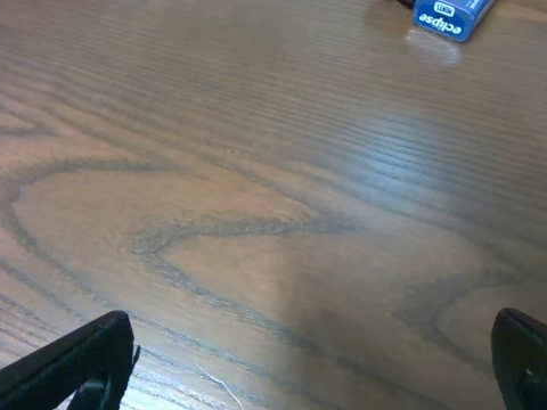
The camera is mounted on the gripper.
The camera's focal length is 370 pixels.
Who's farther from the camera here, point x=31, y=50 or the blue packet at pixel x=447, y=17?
point x=31, y=50
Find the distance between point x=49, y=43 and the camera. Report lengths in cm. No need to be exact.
I'd estimate 27 centimeters.
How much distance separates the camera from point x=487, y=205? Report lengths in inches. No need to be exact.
It's roughly 7 inches from the lens.
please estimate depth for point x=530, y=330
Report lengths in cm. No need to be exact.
Looks like 8 centimeters.
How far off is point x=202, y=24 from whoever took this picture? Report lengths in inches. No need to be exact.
Its depth is about 10 inches.
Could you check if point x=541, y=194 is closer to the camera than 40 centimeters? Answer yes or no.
yes
